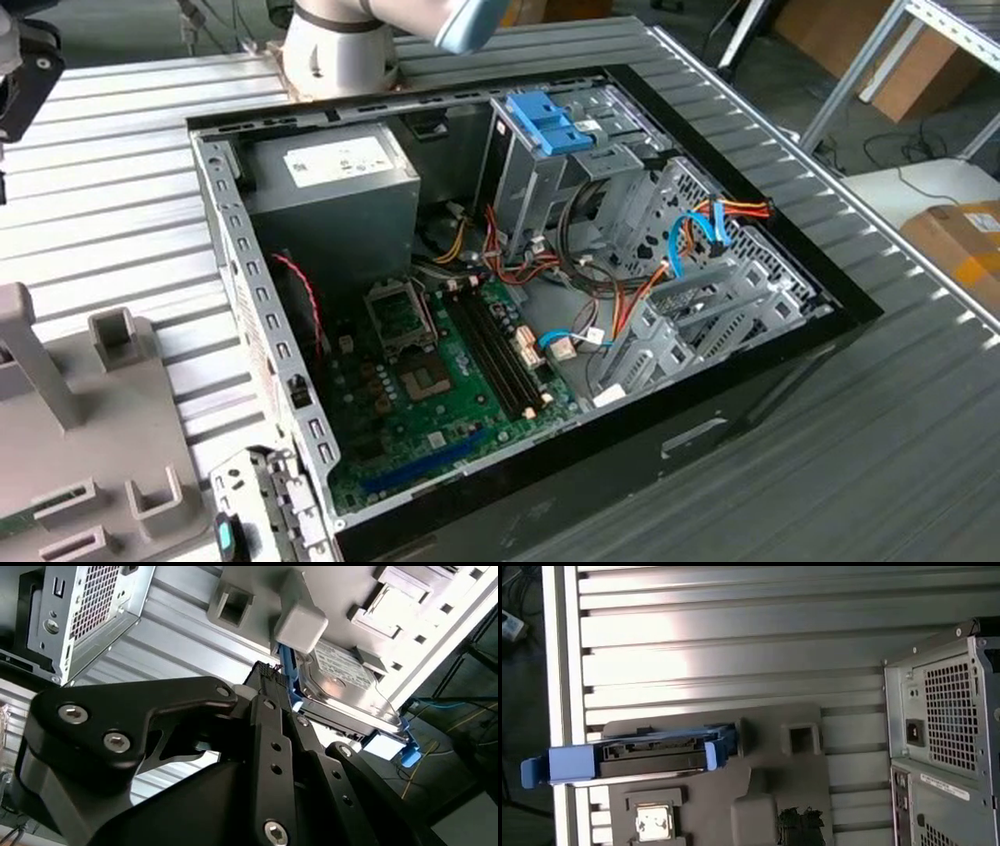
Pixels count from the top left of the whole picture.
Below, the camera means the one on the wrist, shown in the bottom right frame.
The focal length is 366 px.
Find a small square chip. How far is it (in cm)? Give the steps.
Location: (654, 821)
Edges: (635, 823), (673, 820)
Size in pixels = sqrt((673 - 635)^2 + (823 - 820)^2) = 38 px
Physical size ≈ 3.6 cm
Distance from the camera = focal length * physical size / size in pixels = 366 * 3.6 / 38 = 34.7 cm
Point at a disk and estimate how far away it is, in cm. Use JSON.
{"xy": [651, 754], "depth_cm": 21.5}
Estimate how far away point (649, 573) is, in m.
0.375
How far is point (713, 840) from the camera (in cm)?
35.8
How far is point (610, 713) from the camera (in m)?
0.369
